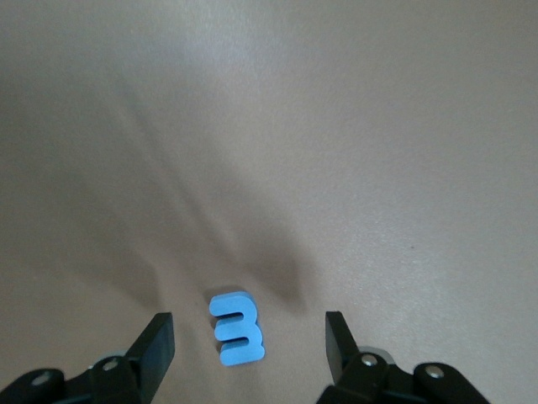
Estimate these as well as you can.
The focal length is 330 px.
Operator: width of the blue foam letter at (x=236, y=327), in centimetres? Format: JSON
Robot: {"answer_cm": 2.4}
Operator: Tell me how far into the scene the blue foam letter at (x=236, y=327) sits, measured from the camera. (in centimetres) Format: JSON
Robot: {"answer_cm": 17.1}
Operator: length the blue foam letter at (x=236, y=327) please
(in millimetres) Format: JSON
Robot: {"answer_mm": 38}
